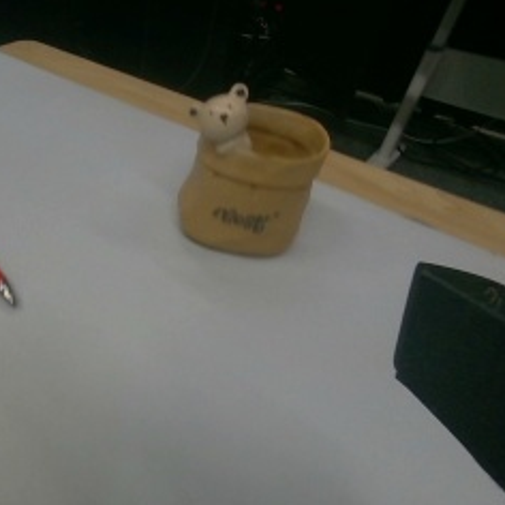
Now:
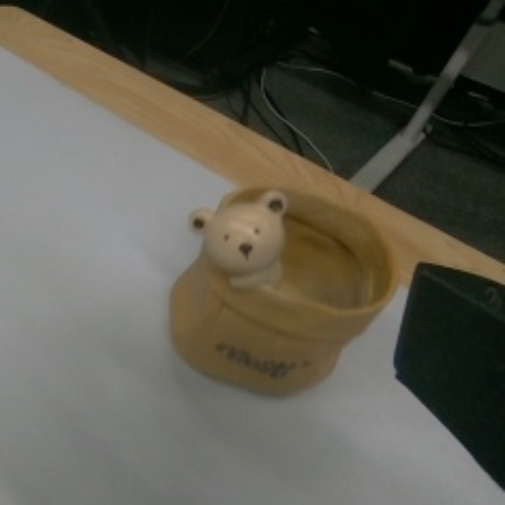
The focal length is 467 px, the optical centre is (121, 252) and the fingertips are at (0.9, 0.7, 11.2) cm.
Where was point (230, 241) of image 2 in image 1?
[214, 115]
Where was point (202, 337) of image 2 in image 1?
[202, 208]
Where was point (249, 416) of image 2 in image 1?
[242, 269]
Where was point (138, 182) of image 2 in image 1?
[145, 143]
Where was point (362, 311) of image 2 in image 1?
[310, 159]
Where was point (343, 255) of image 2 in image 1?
[296, 150]
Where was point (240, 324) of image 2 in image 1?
[227, 186]
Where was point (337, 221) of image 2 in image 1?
[289, 125]
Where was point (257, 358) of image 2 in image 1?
[242, 214]
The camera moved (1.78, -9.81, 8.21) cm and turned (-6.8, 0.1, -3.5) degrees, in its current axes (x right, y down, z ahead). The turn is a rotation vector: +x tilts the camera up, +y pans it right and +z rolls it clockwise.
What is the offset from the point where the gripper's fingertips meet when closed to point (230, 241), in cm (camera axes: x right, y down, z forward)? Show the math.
Match in image 1: (214, 115)
Lens distortion: small
Without the rotation = (214, 115) rotated by (6.8, -0.1, 3.5) degrees = (227, 59)
Disparity in y = 59 − 241 = -182 px
Pixels from centre = 59 − 252 = -193 px
Depth = (focal length × move down − pixels from centre × move ahead) ÷ disparity = (467 × (-9.81) − (-193) × 8.21) ÷ (-182) = (-4581.27 − (-1584.53)) ÷ (-182) = -2996.74 ÷ (-182) = 16.5 cm
Right of the camera = (x − centre x) × depth ÷ focal length = (230 − 121) × 16.5 ÷ 467 = 3.9 cm
Down from the camera = (y − centre y) × depth ÷ focal length = (241 − 252) × 16.5 ÷ 467 = -0.4 cm
Offset = (right, down, depth) − fingertips = (3.9, -0.4, 16.5) − (0.9, 0.7, 11.2) = (3.0, -1.1, 5.3) cm
Would the fingertips close on that exact spot? no
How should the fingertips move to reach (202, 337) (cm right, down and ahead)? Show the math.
Match in image 1: (202, 208)
Lens distortion: small
Without the rotation = (202, 208) rotated by (6.8, -0.1, 3.5) degrees = (207, 156)
Disparity in y = 156 − 337 = -181 px
Pixels from centre = 156 − 252 = -96 px
Depth = (focal length × move down − pixels from centre × move ahead) ÷ disparity = (467 × (-9.81) − (-96) × 8.21) ÷ (-181) = (-4581.27 − (-788.16)) ÷ (-181) = -3793.11 ÷ (-181) = 21.0 cm
Right of the camera = (x − centre x) × depth ÷ focal length = (202 − 121) × 21.0 ÷ 467 = 3.6 cm
Down from the camera = (y − centre y) × depth ÷ focal length = (337 − 252) × 21.0 ÷ 467 = 3.8 cm
Offset = (right, down, depth) − fingertips = (3.6, 3.8, 21.0) − (0.9, 0.7, 11.2) = (2.7, 3.1, 9.8) cm
Would the fingertips close on that exact spot? no
